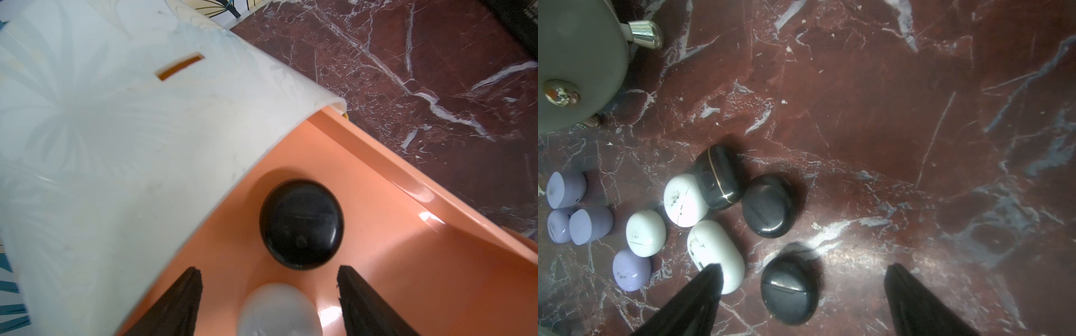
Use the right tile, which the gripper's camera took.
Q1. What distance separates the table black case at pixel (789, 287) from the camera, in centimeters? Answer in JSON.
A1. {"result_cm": 14.5}

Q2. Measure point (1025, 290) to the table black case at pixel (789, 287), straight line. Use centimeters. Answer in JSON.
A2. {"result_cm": 14.6}

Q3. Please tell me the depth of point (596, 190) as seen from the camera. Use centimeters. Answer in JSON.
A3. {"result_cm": 27.5}

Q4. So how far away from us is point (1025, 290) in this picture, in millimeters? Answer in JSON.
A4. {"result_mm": 111}

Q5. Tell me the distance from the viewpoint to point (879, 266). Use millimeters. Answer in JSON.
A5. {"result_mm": 139}

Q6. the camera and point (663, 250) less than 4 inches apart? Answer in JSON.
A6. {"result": false}

